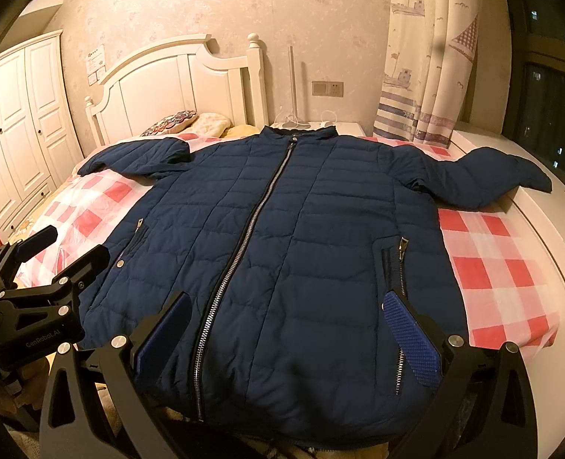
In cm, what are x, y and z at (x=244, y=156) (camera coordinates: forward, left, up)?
(48.7, 8.5, 16.1)

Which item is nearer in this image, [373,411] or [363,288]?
[373,411]

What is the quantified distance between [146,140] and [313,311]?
66.6cm

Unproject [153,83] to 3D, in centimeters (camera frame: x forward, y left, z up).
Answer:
(108.7, 84.4, 94.6)

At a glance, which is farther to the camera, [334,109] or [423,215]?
[334,109]

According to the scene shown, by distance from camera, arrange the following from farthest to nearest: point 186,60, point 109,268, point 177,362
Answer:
point 186,60, point 109,268, point 177,362

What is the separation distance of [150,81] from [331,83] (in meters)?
1.138

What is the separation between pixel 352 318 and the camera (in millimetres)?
197

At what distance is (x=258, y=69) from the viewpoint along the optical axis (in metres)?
1.006

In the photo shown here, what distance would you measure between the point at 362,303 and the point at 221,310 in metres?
0.140

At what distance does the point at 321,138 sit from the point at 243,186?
9.91 inches

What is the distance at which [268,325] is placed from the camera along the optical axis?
20.0cm

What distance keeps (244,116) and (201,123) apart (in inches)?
10.51

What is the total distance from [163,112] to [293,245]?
1.485m

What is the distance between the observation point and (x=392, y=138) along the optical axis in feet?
2.888

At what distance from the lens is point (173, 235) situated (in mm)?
303

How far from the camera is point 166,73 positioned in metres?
1.047

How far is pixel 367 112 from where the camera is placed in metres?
1.122

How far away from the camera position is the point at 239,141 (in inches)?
21.74

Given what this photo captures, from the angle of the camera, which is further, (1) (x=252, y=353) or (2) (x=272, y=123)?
(2) (x=272, y=123)

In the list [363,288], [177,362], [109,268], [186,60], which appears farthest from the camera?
[186,60]

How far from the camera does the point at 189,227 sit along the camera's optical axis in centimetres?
31.1

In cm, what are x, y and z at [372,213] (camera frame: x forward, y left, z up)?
(29.9, -12.4, 2.2)
